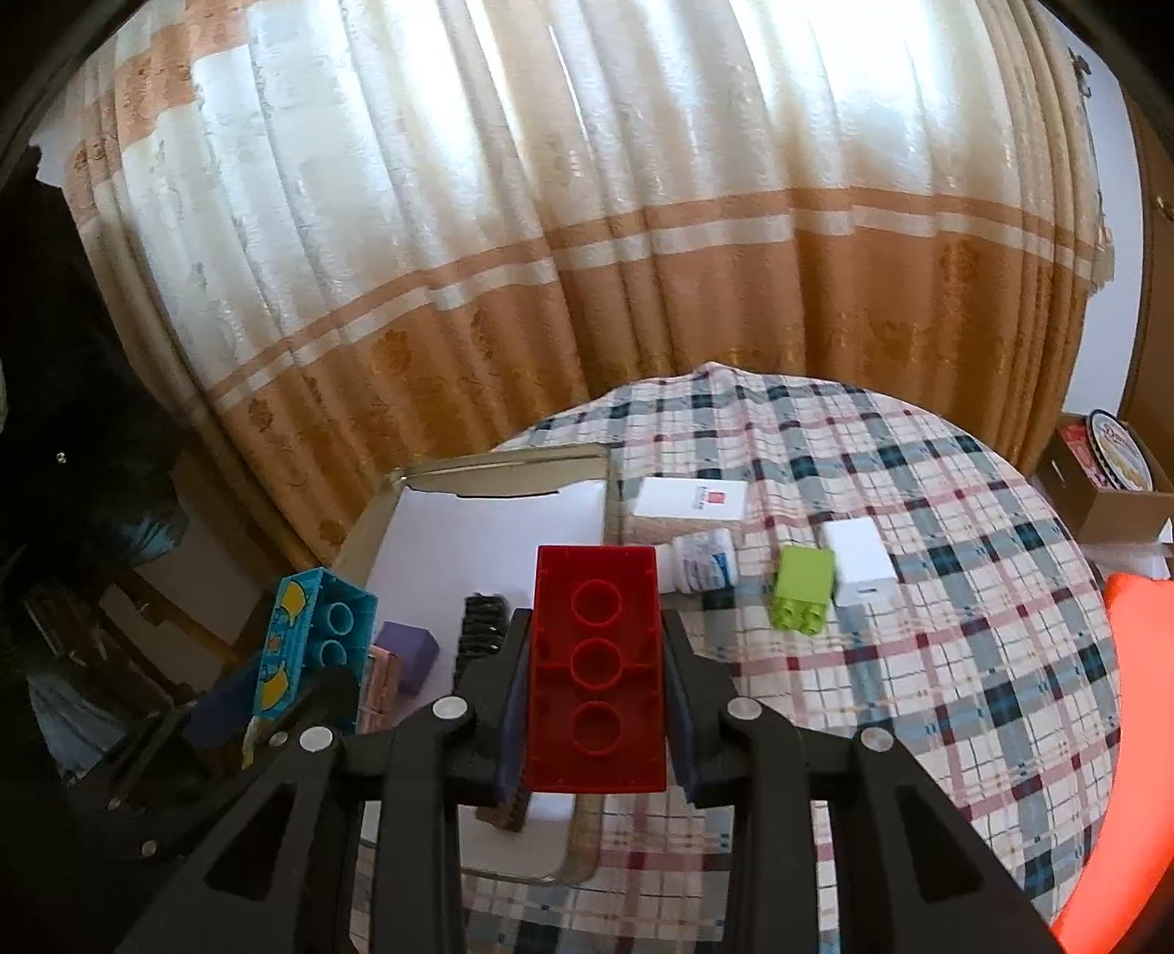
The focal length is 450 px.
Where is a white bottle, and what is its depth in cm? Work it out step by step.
Pixel: (698, 561)
Edge pixels: (692, 534), (699, 590)
Size in the image = √((699 - 692)² + (590 - 534)²) = 56 px
Physical size ≈ 3.4 cm
Depth = focal length × physical size / size in the image = 450 × 3.4 / 56 = 27.3 cm
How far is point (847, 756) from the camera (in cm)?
6.5
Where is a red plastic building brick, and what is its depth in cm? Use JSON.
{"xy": [596, 690], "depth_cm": 9.8}
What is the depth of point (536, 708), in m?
0.096
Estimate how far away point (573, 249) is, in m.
0.532
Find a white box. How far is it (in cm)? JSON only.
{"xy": [866, 577], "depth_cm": 22.2}
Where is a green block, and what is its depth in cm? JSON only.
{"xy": [805, 577], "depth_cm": 22.6}
